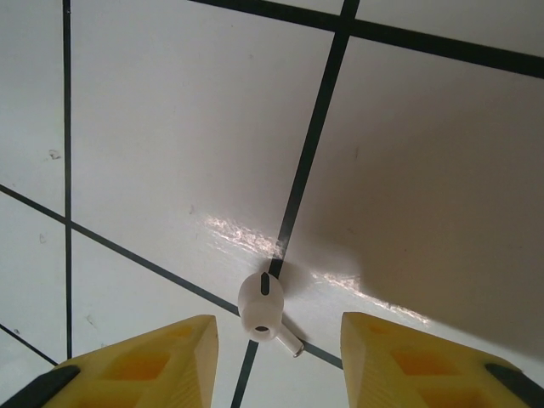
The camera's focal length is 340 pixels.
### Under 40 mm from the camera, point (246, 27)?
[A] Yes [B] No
[B] No

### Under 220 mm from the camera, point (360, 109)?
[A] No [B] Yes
[B] Yes

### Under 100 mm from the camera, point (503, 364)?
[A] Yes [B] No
[A] Yes

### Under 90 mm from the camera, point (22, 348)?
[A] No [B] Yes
[A] No

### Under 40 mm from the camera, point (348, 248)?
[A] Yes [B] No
[B] No

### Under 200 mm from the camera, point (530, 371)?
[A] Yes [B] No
[A] Yes

